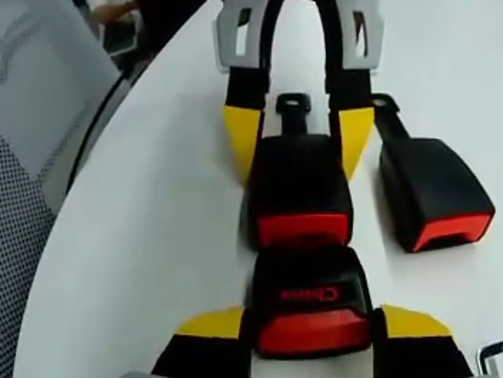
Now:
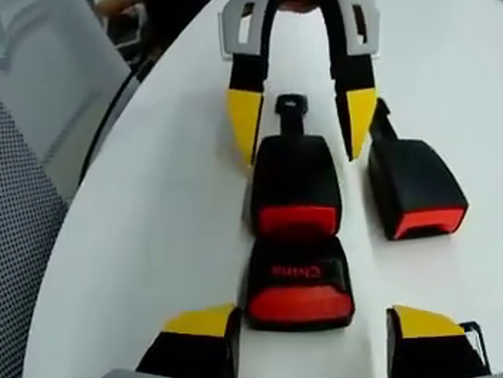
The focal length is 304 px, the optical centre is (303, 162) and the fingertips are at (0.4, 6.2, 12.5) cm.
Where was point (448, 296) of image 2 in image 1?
[474, 312]
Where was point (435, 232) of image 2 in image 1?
[458, 242]
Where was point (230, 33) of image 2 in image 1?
[226, 44]
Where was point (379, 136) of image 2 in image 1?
[389, 138]
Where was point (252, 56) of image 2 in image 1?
[250, 69]
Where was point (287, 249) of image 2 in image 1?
[294, 263]
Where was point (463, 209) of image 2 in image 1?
[489, 215]
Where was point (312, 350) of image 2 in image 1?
[329, 377]
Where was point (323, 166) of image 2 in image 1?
[330, 168]
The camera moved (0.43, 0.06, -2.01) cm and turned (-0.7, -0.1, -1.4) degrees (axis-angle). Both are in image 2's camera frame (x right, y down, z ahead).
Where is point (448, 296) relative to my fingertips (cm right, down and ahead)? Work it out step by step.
Same point in image 1: (474, 312)
Lens distortion: too large to triangulate
Depth by eye ~ 15.0 cm
Right of the camera ~ 8.5 cm
Down from the camera ~ 7.8 cm
From the fingertips = (right, down, depth) - fingertips = (8.5, 7.8, 15.0) - (0.4, 6.2, 12.5) = (8.1, 1.6, 2.5) cm
Between the fingers? no
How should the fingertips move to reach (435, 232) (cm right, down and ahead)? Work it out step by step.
Same point in image 1: (458, 242)
Lens distortion: too large to triangulate
Depth by eye ~ 17.2 cm
Right of the camera ~ 8.1 cm
Down from the camera ~ 4.4 cm
From the fingertips = (right, down, depth) - fingertips = (8.1, 4.4, 17.2) - (0.4, 6.2, 12.5) = (7.7, -1.8, 4.7) cm
Between the fingers? no
